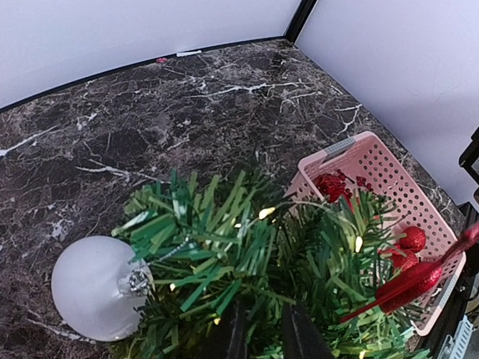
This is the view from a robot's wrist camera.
Is rightward gripper motion going to take it away from the white ball at (89, 300)?
(A) Yes
(B) No
Answer: A
Judging by the picture, is the small red ornament at (414, 242) right of the gripper or left of it?
(A) left
(B) right
Answer: B
Taking the small red ornament at (414, 242) as the reference, is the white ball at (89, 300) farther or closer from the camera's point of view?
(A) closer
(B) farther
Answer: A
